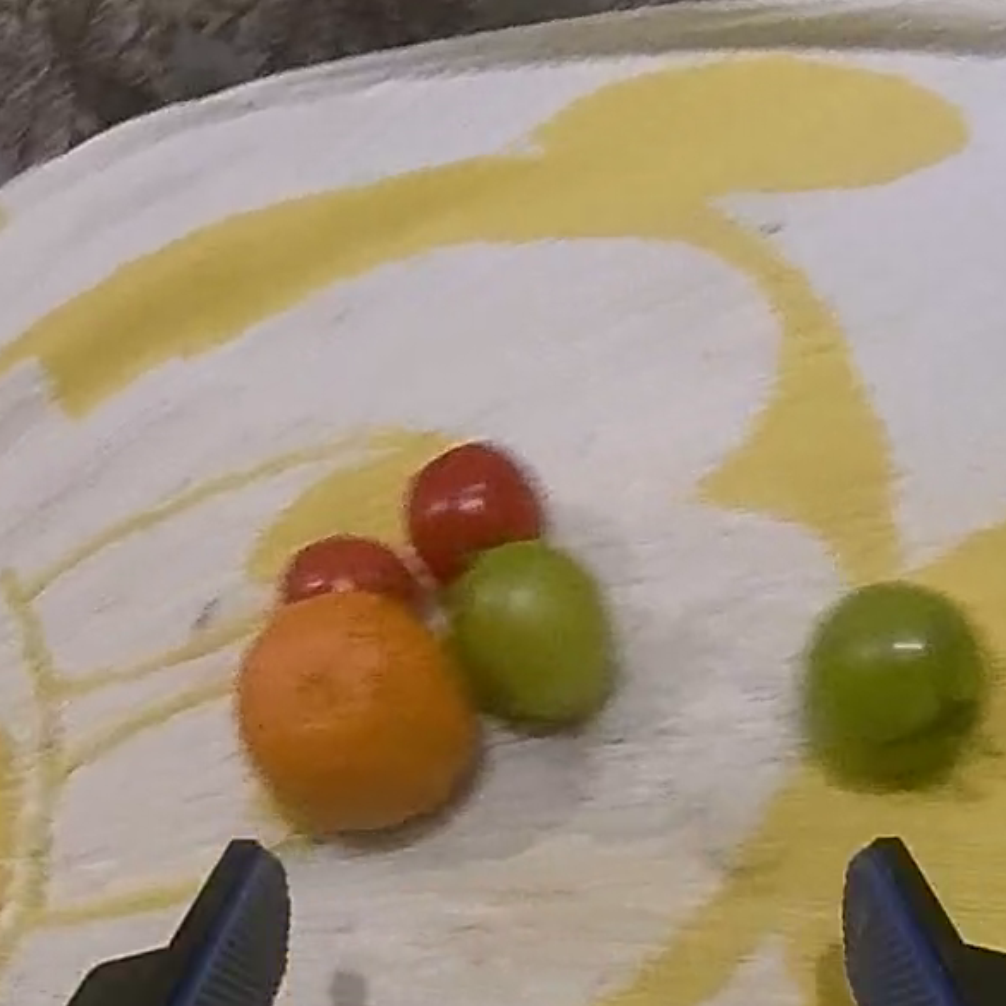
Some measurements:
### Suppose the green tomato at 534,641 leans over sideways onto the smooth round orange fruit at 354,711. Which side of the green tomato at 534,641 should be propped, right or left, camera's view? Answer in JSON.
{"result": "left"}

### If someone behind the camera can't find the green tomato at 534,641, should I say check to the right or left of the smooth round orange fruit at 354,711? Answer in JSON.
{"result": "right"}

